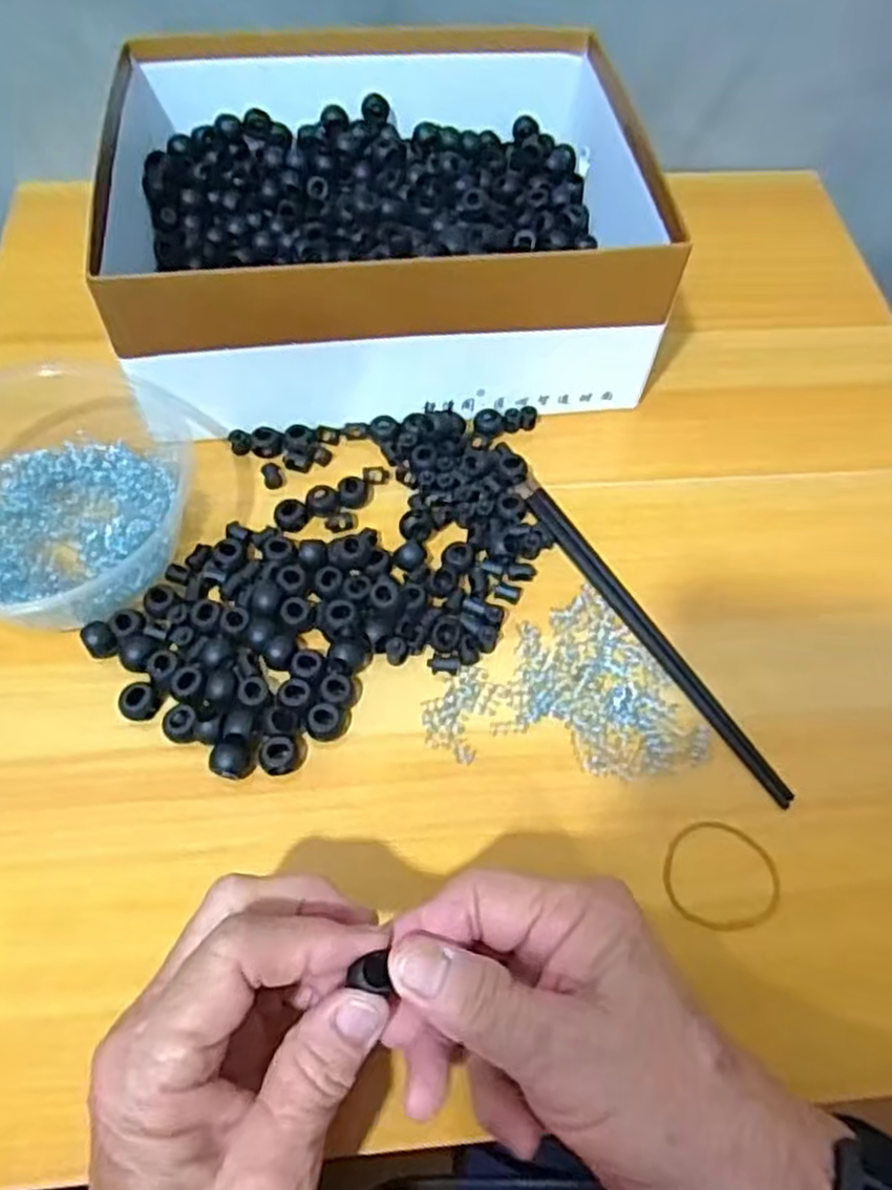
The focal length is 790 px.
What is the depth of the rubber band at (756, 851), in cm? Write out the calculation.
Edges: (662, 878), (780, 878)
Physical size ≈ 5.1 cm
Size in the image = 780 − 662 = 118 px
Depth = focal length × physical size ÷ size in the image = 790 × 5.1 ÷ 118 = 34.1 cm
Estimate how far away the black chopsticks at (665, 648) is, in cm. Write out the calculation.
Edges: (522, 484), (789, 808)
Physical size ≈ 21.0 cm
Size in the image = √((789 − 522)² + (808 − 484)²) = 420 px
Depth = focal length × physical size ÷ size in the image = 790 × 21.0 ÷ 420 = 39.5 cm
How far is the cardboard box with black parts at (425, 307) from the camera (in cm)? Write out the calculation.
Edges: (87, 247), (683, 220)
Physical size ≈ 35.2 cm
Size in the image = √((683 − 87)² + (247 − 220)²) = 597 px
Depth = focal length × physical size ÷ size in the image = 790 × 35.2 ÷ 597 = 46.6 cm
